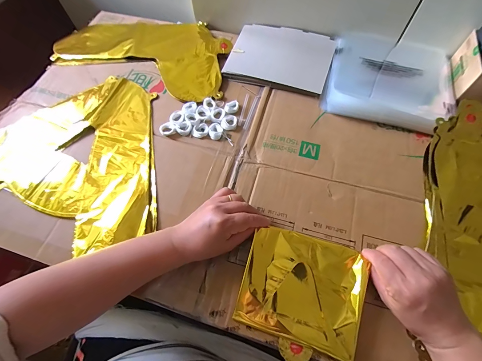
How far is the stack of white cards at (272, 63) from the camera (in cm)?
53.1
